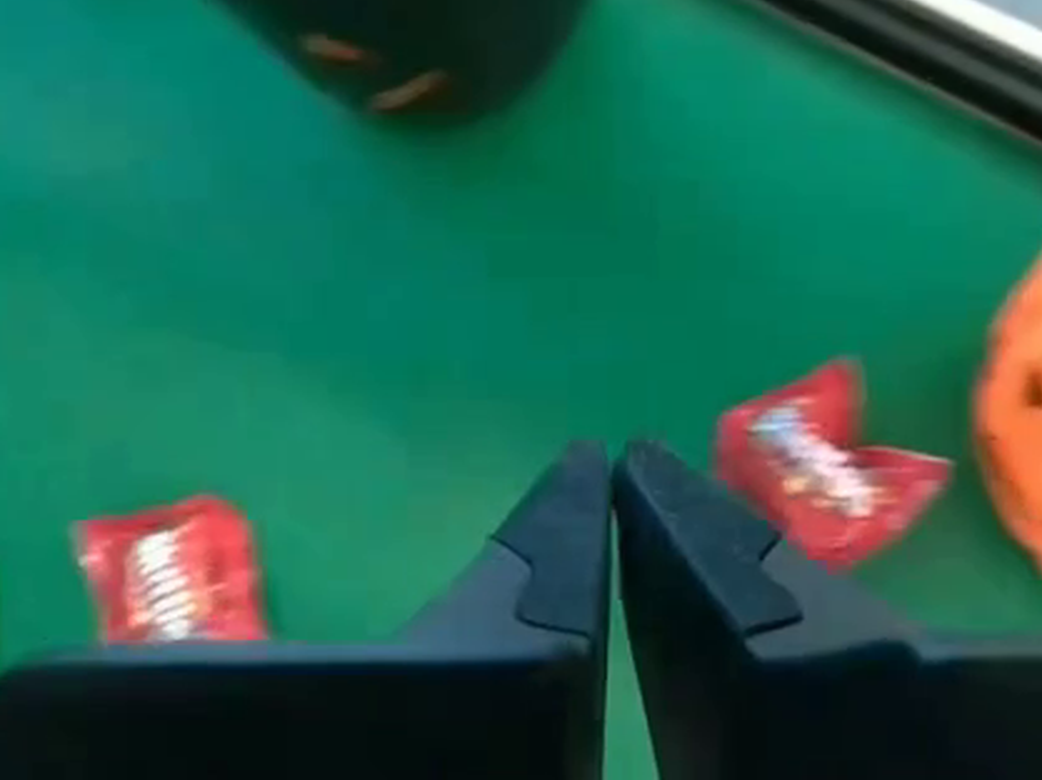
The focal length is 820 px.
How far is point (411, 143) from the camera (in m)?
0.38
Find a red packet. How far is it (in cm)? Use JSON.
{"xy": [163, 556], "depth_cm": 34.1}
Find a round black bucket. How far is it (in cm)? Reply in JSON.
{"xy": [423, 21], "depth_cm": 27.8}
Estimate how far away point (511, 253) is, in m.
0.36
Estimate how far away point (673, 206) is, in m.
0.35
